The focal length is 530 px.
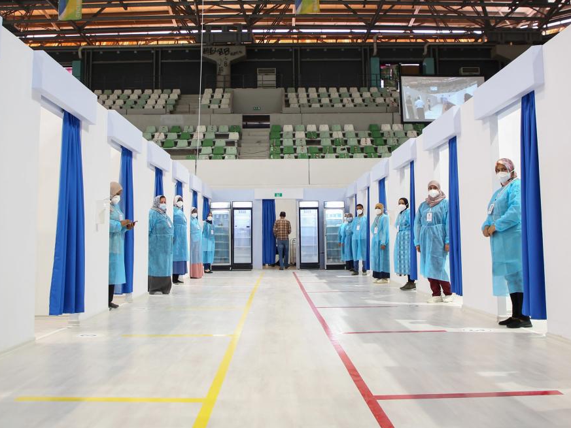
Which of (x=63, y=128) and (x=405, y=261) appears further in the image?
(x=405, y=261)

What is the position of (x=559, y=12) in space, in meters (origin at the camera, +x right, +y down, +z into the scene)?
(10.29, -7.62, 20.13)

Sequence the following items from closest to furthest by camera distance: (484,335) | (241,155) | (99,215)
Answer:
(484,335) < (99,215) < (241,155)

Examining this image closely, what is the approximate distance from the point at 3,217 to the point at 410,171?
20.0ft

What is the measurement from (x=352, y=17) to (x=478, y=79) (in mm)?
5541

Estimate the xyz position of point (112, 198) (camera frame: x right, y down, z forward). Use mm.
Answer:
(-2029, -177, 6109)

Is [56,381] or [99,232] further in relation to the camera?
[99,232]

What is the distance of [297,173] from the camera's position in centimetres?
1554

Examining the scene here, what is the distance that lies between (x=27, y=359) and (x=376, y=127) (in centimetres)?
1770

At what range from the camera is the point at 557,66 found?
12.8ft

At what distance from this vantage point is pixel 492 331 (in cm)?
449

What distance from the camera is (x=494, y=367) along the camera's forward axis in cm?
319

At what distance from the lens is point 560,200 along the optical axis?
387 cm

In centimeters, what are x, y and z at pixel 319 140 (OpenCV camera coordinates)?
(118, -260, 1857)

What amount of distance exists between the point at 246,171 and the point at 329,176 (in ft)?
8.06

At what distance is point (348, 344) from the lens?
3.85m

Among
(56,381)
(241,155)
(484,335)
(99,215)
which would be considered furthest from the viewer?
(241,155)

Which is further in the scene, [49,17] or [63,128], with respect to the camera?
[49,17]

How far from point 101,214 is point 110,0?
45.3 feet

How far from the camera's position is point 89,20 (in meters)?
18.5

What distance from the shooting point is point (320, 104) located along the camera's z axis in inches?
827

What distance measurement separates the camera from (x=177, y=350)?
364cm

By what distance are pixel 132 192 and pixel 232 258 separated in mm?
8386
